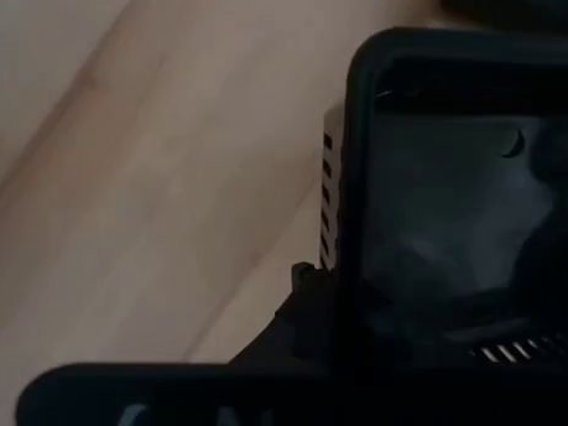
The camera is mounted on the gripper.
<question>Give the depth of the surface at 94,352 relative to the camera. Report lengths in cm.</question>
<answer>22.4 cm</answer>
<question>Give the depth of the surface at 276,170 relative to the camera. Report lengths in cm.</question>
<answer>23.0 cm</answer>
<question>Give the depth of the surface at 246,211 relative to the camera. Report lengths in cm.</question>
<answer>23.0 cm</answer>
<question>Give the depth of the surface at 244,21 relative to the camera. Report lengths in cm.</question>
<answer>22.0 cm</answer>
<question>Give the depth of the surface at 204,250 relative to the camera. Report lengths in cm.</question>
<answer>22.8 cm</answer>
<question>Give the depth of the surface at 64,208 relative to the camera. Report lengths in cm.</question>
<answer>21.4 cm</answer>
